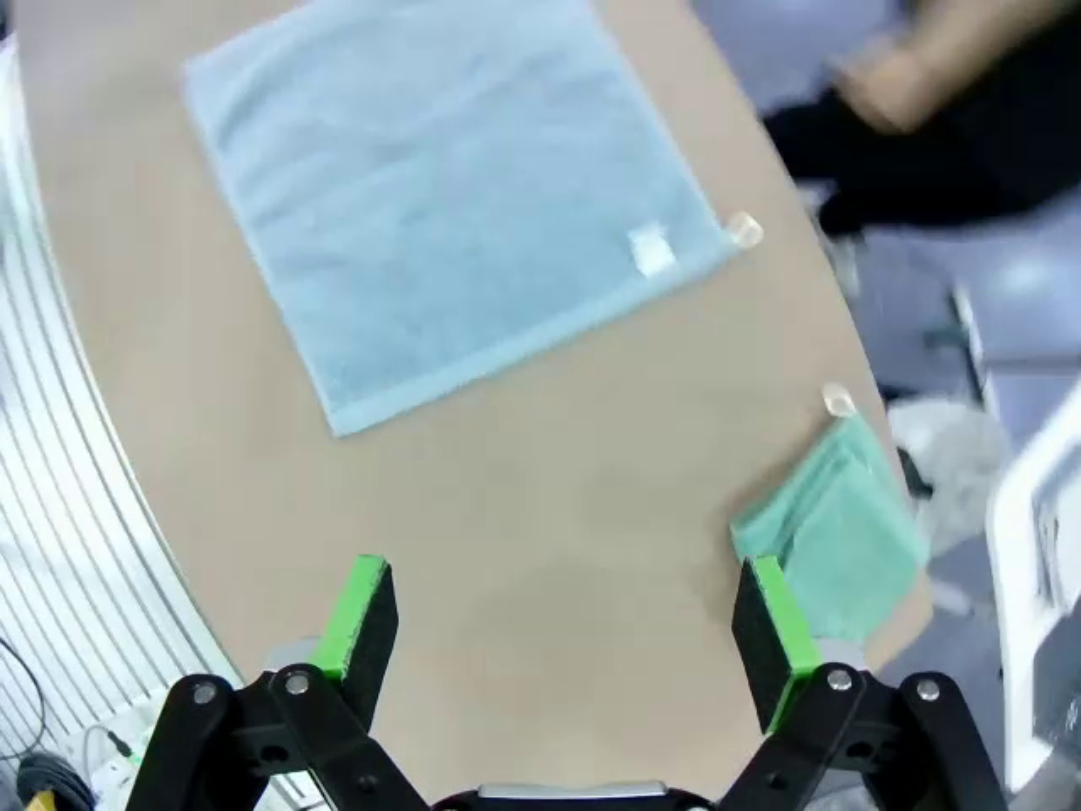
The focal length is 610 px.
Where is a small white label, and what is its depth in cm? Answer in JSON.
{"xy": [651, 249], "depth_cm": 46.6}
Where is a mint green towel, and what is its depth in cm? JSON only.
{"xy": [847, 541], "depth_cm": 48.4}
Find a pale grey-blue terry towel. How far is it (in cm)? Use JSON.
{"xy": [460, 186], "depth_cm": 43.5}
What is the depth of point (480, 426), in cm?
44.3
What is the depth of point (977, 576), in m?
1.565
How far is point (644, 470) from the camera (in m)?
0.470
